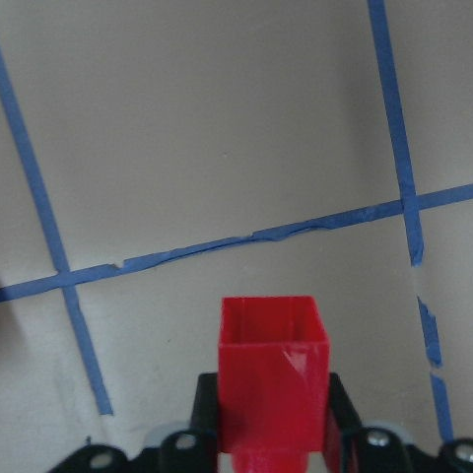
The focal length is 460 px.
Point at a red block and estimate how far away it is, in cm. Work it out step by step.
Location: (273, 378)
Endpoints: (218, 384), (327, 384)
Apparent span = 327 - 218 = 109 px
Real span: about 3.2 cm
Distance from the camera = focal length * real span / apparent span = 460 * 3.2 / 109 = 13.5 cm
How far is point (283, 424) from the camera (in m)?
0.133
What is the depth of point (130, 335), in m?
0.312
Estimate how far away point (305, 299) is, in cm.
15.7
